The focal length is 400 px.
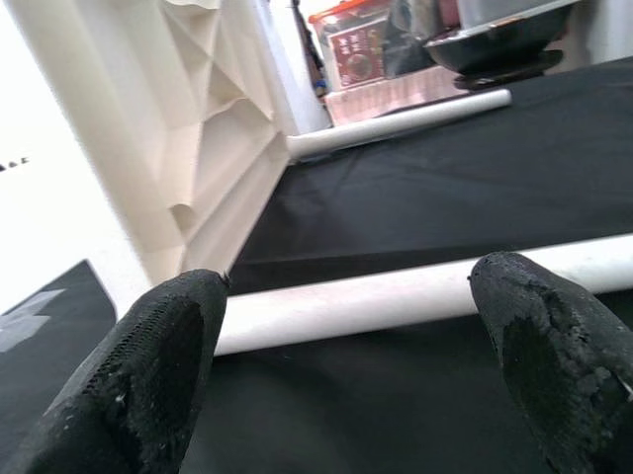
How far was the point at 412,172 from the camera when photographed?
49.6 centimetres

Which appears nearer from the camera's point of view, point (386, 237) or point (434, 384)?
point (434, 384)

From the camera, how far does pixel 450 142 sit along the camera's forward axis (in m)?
0.555

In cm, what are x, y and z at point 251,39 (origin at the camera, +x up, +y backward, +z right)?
(26.4, -54.5, -8.7)

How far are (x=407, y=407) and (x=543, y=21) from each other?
41.67 inches

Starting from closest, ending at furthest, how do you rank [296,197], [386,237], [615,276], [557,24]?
1. [615,276]
2. [386,237]
3. [296,197]
4. [557,24]

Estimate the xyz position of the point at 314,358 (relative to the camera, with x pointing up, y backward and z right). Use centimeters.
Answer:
(-7.5, -24.1, -0.1)

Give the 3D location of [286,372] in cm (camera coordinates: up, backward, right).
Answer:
(-8.2, -23.8, -1.8)

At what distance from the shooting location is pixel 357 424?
19.7cm

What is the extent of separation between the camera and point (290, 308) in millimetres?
223

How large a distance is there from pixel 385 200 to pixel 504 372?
14.29 inches

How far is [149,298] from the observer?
0.077m

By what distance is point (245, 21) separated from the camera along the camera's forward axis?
1.717 feet

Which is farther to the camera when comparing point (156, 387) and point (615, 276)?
point (615, 276)

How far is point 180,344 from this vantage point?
0.241ft

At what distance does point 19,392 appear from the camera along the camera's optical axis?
0.308 meters

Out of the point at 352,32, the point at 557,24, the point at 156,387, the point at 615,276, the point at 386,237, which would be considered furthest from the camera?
the point at 352,32

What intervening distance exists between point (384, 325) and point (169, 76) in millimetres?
262

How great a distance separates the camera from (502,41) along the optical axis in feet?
3.193

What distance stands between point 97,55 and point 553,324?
0.876 feet

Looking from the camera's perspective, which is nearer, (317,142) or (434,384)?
(434,384)

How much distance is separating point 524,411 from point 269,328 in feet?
0.530

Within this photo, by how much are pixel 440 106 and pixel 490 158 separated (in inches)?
8.44
